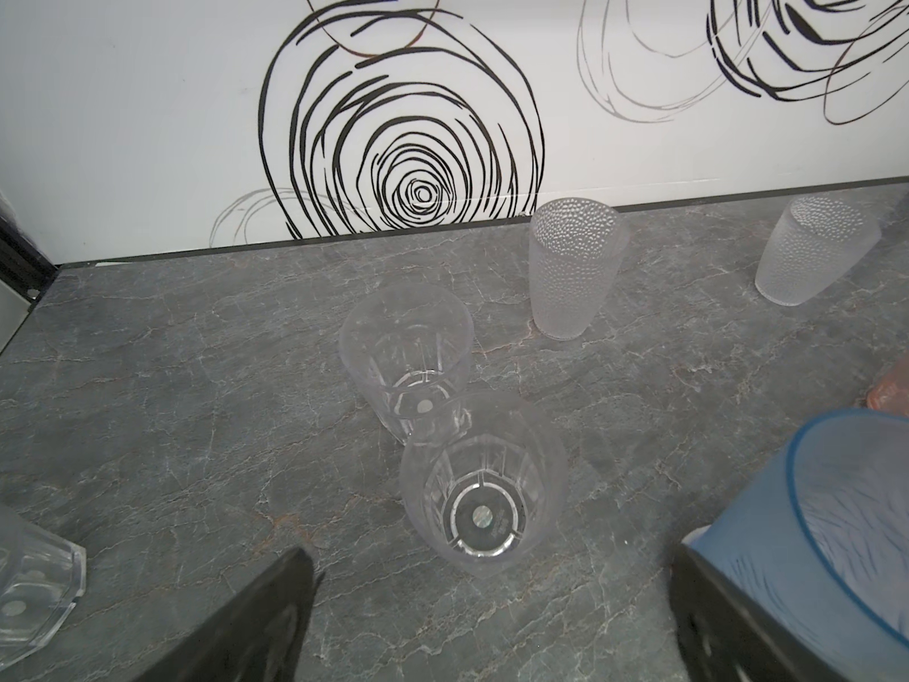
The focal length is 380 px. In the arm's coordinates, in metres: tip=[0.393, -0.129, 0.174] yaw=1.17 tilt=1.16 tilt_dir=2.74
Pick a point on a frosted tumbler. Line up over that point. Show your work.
Frosted tumbler: at (573, 259)
Going straight down, the gripper lands at: (484, 636)
Error right in the image: about 0.061 m
Error up in the image: about 0.195 m
Image right, in the arm's axes = (cos(yaw), sin(yaw)) = (cos(1.17), sin(1.17)) = (0.390, 0.921)
Image up, in the arm's axes = (-sin(yaw), cos(yaw)) = (-0.921, 0.390)
Move = error right * image right + error up * image up = 0.061 * (0.390, 0.921) + 0.195 * (-0.921, 0.390) = (-0.156, 0.132) m
Target = tip + move = (0.393, -0.129) + (-0.156, 0.132) = (0.237, 0.003) m
Distance to move = sqrt((-0.156)^2 + 0.132^2) = 0.204 m
Lined up before the move (within 0.02 m)? 0.204 >= 0.02, so no
